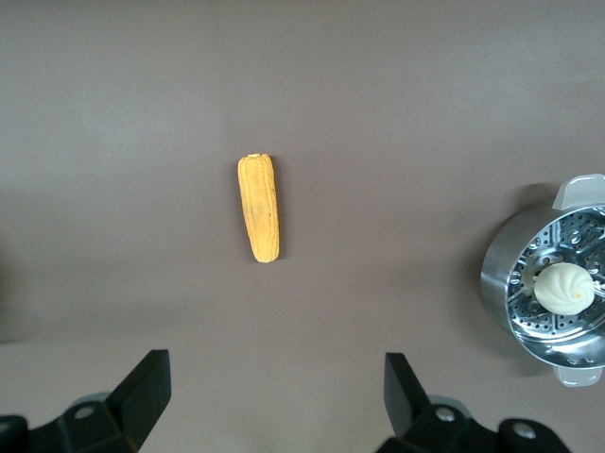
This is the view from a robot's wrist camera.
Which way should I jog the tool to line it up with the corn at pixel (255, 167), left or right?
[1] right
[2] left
2
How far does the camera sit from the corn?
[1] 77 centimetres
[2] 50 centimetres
2
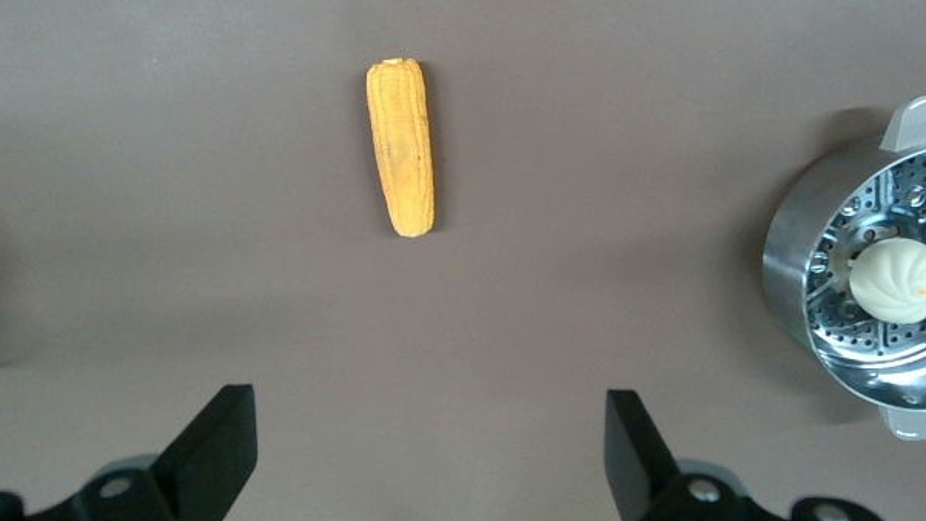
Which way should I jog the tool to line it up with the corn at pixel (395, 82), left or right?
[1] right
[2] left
2
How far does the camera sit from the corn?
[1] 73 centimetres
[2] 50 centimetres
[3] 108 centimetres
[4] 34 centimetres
2
